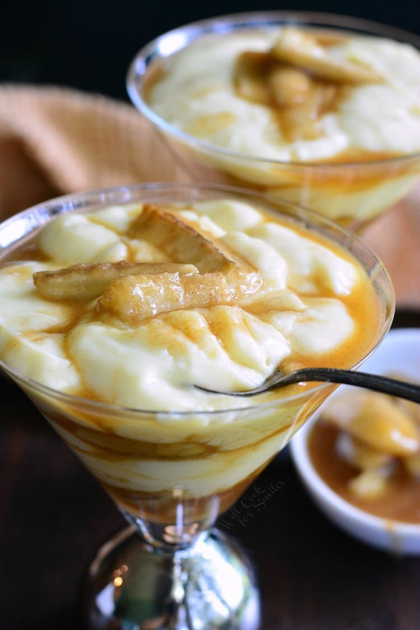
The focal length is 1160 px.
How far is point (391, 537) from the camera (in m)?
0.384
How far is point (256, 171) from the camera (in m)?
0.400
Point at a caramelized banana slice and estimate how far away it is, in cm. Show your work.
Location: (96, 278)
Edges: (36, 286), (196, 268)
Size in pixels = √((196 − 36)² + (286 − 268)²) = 161 px
True size ≈ 4.2 cm
Distance from the camera = focal length × true size / size in pixels = 1160 × 4.2 / 161 = 30.3 cm
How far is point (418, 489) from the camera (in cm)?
40.4
